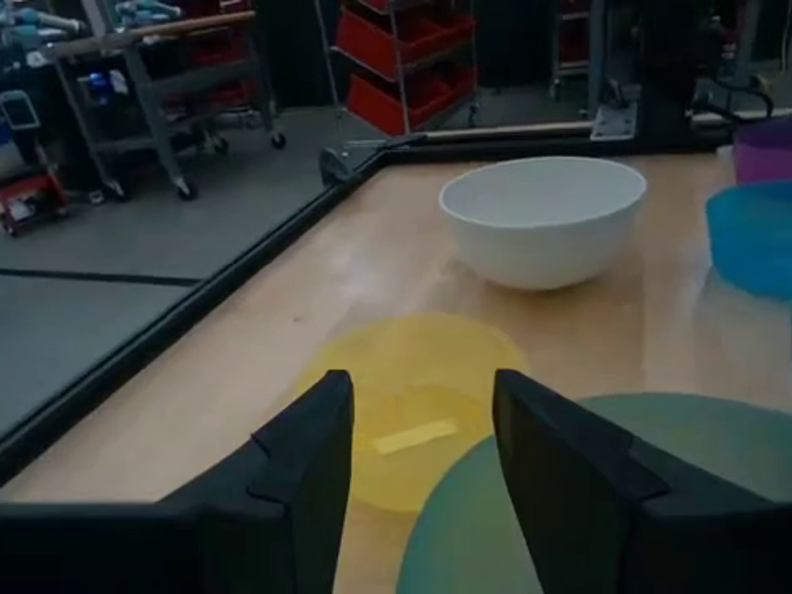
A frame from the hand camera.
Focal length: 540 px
Input: I want to know the distance between the gripper fingertips and the blue bowl at x=791, y=228.
A) 441 millimetres
B) 955 millimetres
Output: A) 441 millimetres
